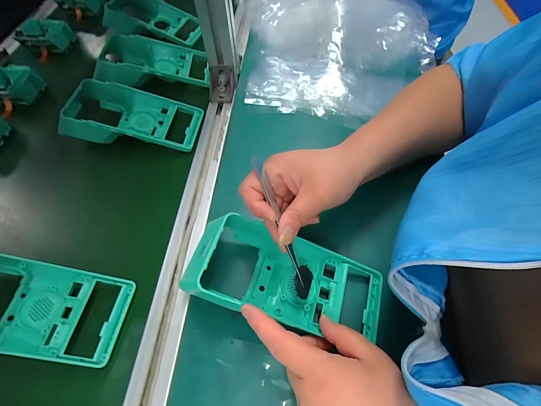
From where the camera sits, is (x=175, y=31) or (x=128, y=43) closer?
(x=128, y=43)

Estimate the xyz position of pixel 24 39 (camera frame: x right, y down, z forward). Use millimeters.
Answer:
(-458, -304, 536)

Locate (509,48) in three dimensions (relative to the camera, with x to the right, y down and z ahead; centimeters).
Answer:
(23.1, -15.0, 27.9)

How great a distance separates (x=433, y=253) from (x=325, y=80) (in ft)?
1.17

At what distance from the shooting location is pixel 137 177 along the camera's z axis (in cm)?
56.6

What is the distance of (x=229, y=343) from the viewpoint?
27.2 centimetres

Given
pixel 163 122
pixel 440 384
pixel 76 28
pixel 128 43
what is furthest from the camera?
pixel 76 28

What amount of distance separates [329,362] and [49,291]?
0.921 feet

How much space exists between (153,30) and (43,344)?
54.1 centimetres

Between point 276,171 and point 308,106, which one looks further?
point 308,106

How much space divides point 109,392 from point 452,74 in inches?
18.42

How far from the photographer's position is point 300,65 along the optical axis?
1.602 ft

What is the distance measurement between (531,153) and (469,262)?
0.10 metres

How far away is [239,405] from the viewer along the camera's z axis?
0.806ft

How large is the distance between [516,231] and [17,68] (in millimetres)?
697

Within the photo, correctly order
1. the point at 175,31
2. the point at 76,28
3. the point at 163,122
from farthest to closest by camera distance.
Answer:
the point at 76,28, the point at 175,31, the point at 163,122

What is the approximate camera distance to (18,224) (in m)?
0.46

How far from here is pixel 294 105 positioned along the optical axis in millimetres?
441

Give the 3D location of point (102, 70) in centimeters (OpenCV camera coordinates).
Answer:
(-26.2, -20.7, 44.9)

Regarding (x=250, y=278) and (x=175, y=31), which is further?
(x=175, y=31)

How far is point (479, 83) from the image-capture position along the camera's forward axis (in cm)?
29.7

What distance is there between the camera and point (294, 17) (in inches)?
20.34

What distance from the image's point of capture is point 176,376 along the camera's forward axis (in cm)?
25.7
